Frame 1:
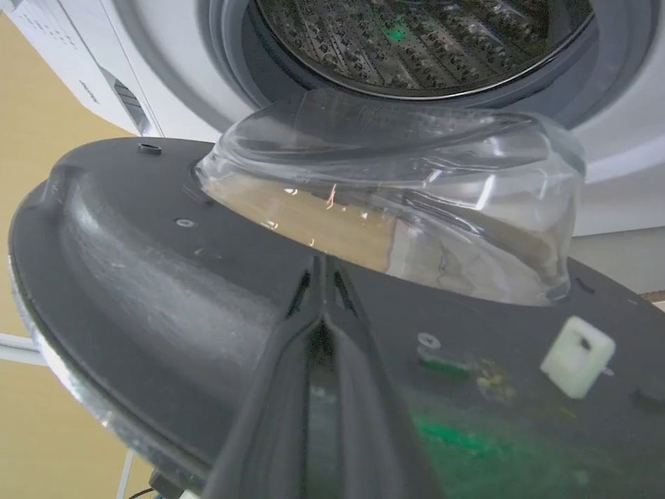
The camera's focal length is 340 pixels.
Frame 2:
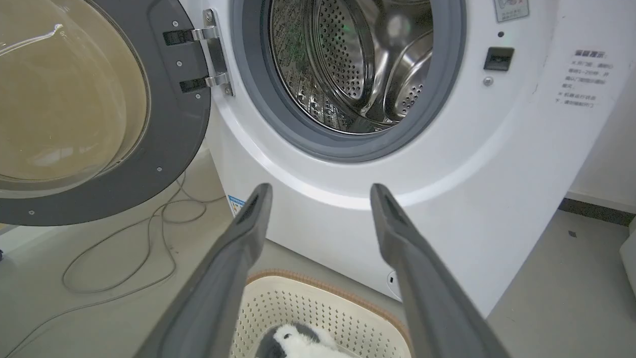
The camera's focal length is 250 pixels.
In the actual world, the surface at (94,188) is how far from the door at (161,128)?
15.0 centimeters
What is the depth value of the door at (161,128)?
41.5 centimeters
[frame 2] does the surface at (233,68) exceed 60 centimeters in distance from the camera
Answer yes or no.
no
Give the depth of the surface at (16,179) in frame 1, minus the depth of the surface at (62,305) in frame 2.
28.5 centimeters
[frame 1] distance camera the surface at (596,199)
41.8 centimeters
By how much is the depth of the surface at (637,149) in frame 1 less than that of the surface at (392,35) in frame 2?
30.0 centimeters
